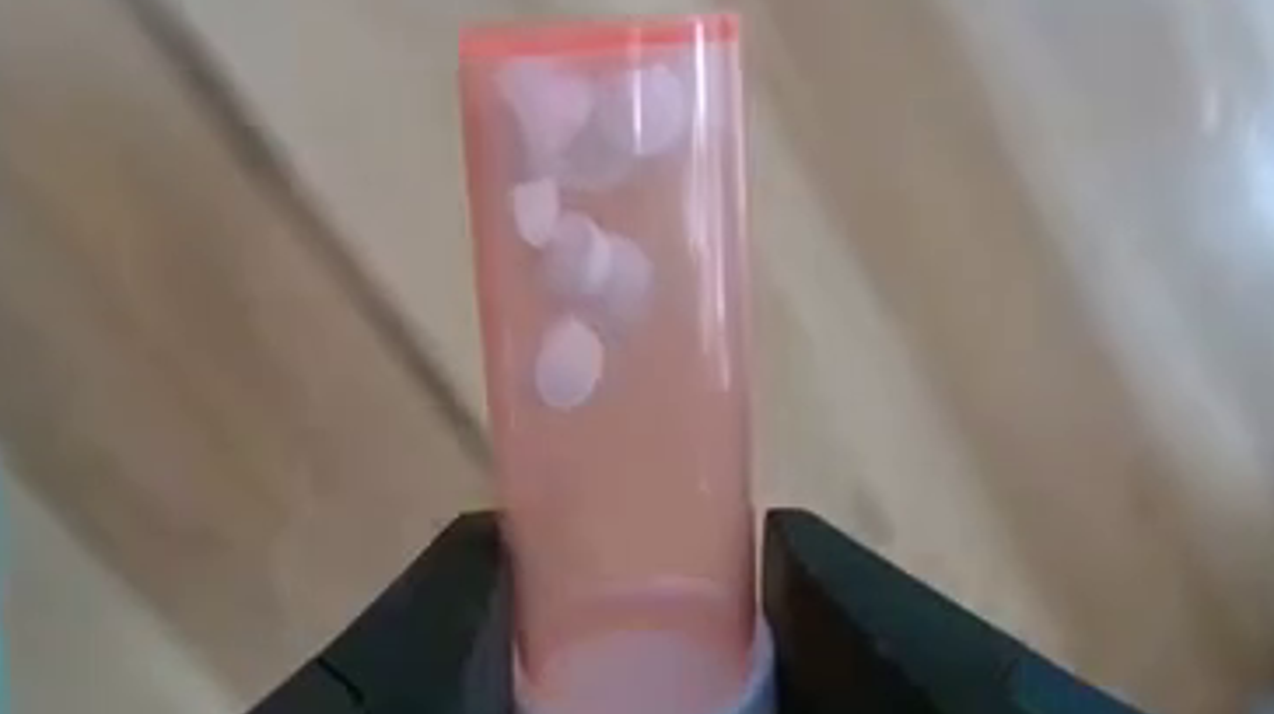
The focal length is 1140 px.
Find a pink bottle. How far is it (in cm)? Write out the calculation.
Position in the image: (596, 99)
Edge pixels: (492, 419), (747, 404)
Size in the image = √((747 - 492)² + (419 - 404)²) = 255 px
True size ≈ 2.2 cm
Distance from the camera = focal length · true size / size in the image = 1140 · 2.2 / 255 = 9.8 cm
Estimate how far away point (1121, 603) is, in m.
0.186
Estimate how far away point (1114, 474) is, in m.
0.182
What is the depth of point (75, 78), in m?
0.119
